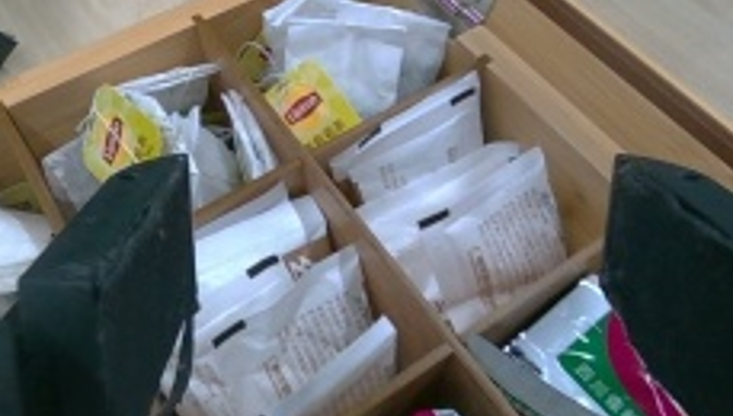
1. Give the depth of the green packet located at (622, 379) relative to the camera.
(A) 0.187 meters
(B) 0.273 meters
A
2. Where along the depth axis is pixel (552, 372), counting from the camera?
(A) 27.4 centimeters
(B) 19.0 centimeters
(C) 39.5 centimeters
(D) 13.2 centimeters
B
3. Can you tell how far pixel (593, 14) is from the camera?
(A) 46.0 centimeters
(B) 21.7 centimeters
B
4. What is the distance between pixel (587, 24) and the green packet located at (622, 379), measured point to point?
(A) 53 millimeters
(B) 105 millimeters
B
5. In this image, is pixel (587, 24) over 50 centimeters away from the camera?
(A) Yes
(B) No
B
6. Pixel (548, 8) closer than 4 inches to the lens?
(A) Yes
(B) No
B
